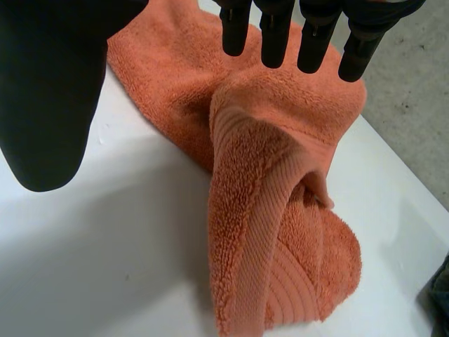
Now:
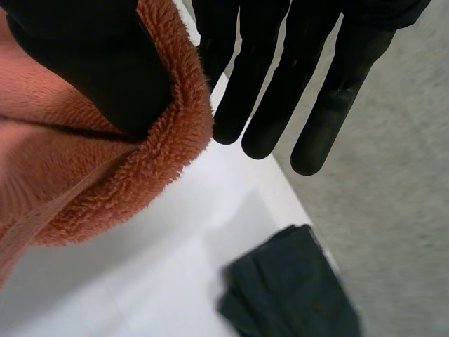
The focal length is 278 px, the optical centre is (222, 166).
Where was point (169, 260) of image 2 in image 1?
[360, 285]
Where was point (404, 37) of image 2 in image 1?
out of view
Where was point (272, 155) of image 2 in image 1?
[402, 161]
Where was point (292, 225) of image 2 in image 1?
out of view
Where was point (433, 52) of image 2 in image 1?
out of view
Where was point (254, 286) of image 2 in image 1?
out of view
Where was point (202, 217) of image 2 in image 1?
[371, 230]
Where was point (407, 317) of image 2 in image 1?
out of view
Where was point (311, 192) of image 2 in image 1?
out of view
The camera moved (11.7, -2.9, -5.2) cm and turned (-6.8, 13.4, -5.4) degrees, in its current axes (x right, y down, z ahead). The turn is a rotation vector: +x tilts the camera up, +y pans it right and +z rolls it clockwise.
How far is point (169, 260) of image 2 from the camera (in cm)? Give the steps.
Match in image 1: (360, 285)
Lens distortion: small
With the camera's turn undone = (360, 285) rotated by (6.8, -13.4, 5.4) degrees = (274, 248)
Disparity in x = 274 - 169 = 105 px
Pixels from centre = 274 - 222 = 52 px
Depth = (focal length · move right - pixels from centre · move ahead) / disparity = (278 · 11.7 - 52 · (-5.2)) / 105 = (3252.6 - (-270.4)) / 105 = 3523 / 105 = 33.6 cm
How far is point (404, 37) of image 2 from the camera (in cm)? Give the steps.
Match in image 1: out of view, so can't triangulate
Depth ≈ 54.0 cm
